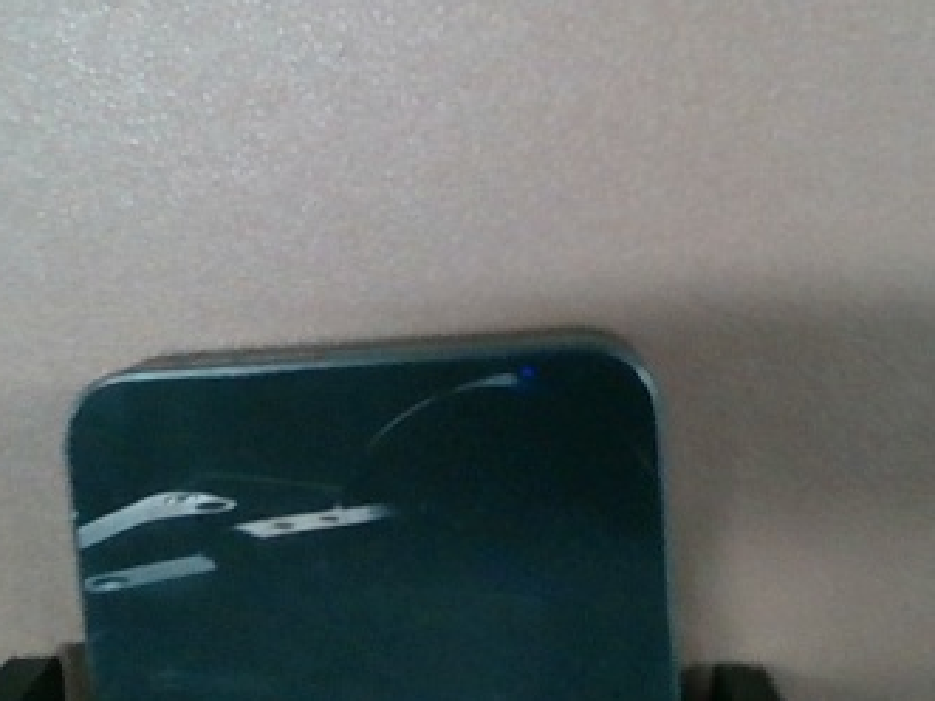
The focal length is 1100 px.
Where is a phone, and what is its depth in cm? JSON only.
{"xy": [377, 563], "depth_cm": 13.3}
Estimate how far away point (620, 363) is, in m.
0.126
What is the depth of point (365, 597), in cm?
13.4
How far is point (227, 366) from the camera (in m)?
0.133
